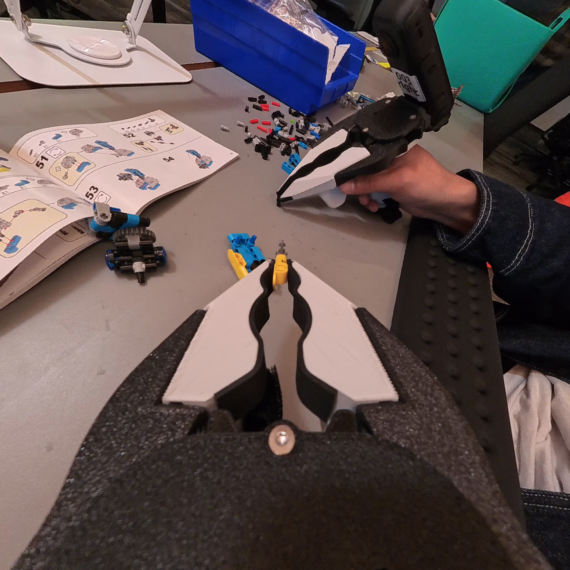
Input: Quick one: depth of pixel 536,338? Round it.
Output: I'd say 0.26 m.
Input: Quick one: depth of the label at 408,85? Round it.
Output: I'd say 0.23 m.
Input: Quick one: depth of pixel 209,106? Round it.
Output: I'd say 0.37 m.
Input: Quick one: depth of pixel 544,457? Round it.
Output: I'd say 0.22 m.
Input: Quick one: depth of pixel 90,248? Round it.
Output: I'd say 0.19 m.
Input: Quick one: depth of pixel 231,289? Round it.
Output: I'd say 0.11 m.
